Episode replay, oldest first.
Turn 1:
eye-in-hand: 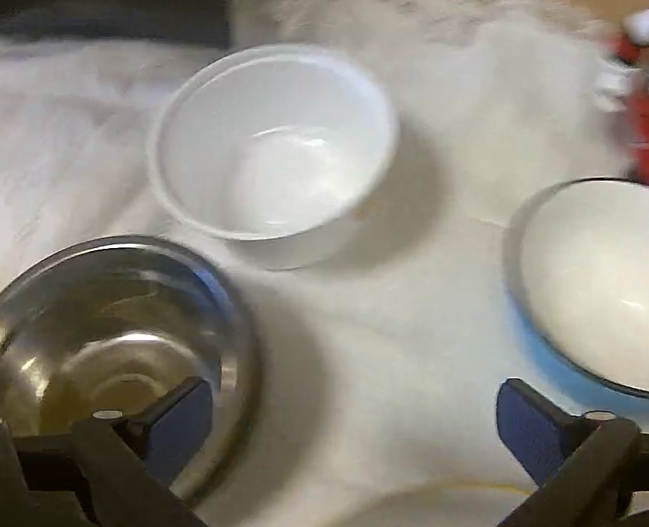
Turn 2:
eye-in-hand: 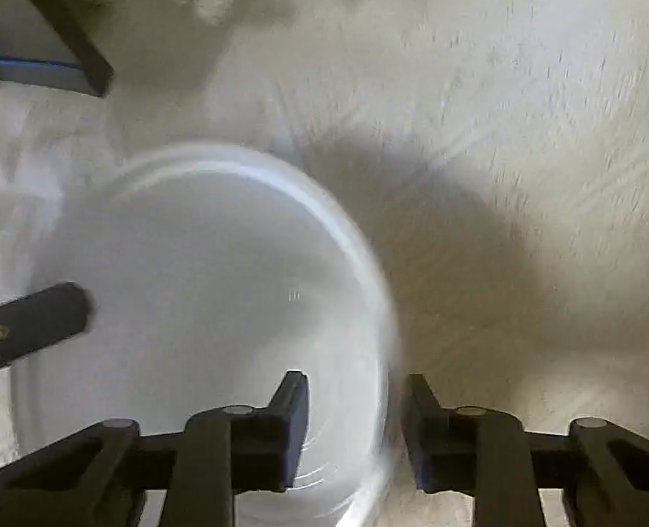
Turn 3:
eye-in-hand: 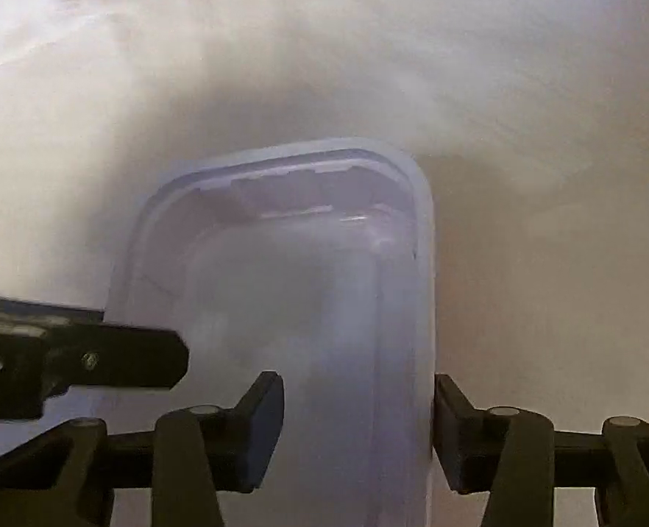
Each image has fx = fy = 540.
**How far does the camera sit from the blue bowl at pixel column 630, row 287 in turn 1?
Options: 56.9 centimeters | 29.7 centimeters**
29.7 centimeters

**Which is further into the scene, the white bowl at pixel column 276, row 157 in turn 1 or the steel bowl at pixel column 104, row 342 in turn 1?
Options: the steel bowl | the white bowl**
the white bowl

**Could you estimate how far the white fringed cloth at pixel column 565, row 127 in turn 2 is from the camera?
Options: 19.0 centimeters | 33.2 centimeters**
19.0 centimeters

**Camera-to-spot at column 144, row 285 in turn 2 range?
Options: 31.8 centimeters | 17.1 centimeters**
17.1 centimeters

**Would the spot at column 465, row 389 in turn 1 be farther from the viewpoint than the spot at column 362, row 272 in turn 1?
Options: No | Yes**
No

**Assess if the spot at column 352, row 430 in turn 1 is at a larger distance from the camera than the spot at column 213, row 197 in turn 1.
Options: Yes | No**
No

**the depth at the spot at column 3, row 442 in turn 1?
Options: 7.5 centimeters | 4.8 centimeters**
7.5 centimeters

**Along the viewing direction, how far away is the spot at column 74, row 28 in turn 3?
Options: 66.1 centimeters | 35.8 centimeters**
35.8 centimeters

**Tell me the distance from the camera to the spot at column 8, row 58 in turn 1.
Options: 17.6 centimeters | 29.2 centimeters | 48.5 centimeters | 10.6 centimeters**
48.5 centimeters

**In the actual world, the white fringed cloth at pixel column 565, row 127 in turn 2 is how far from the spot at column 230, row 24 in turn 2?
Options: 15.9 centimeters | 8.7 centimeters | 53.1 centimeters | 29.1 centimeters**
15.9 centimeters

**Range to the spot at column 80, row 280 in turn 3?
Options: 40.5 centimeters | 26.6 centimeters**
26.6 centimeters

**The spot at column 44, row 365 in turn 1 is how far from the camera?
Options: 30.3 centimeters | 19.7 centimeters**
30.3 centimeters

